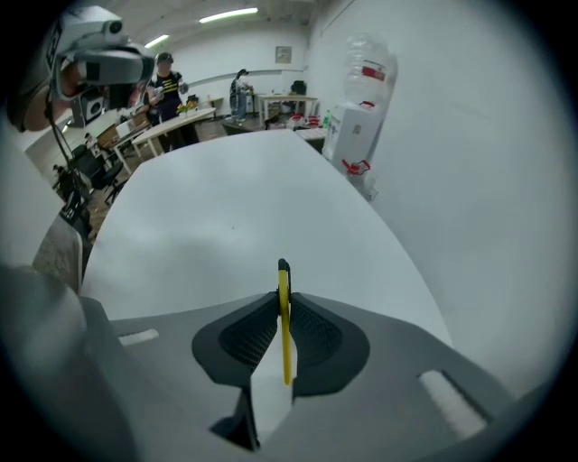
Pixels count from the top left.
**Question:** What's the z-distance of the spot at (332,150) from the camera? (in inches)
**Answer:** Its depth is about 34.6 inches.

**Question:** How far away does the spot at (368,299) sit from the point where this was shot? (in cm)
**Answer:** 14.2 centimetres from the camera.

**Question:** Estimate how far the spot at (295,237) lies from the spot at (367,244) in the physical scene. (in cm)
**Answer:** 10.6 centimetres or so.

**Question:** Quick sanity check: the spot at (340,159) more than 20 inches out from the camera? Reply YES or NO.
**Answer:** YES

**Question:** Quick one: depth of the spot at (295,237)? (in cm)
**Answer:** About 18.9 centimetres from the camera.

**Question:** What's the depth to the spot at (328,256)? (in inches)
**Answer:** About 6.9 inches from the camera.

